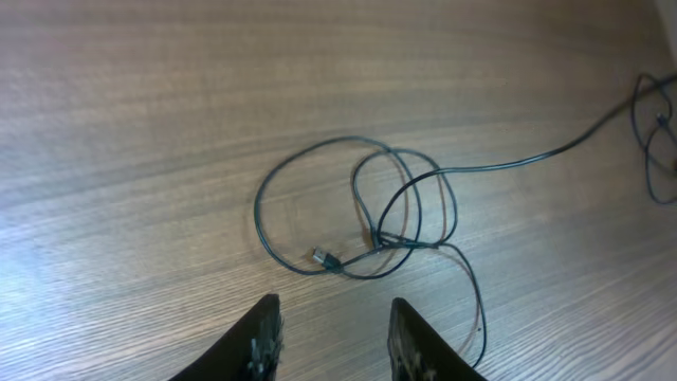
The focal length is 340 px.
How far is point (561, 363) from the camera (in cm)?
45.4
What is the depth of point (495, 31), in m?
0.51
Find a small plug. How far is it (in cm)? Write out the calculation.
Position in the image: (330, 262)
Opposite edges: (313, 252), (338, 267)
Span in the image = √((338 - 313)² + (267 - 252)²) = 29 px
True span ≈ 3.0 cm
Depth = focal length · true span / span in the image = 340 · 3.0 / 29 = 35.2 cm
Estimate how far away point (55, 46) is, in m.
0.28
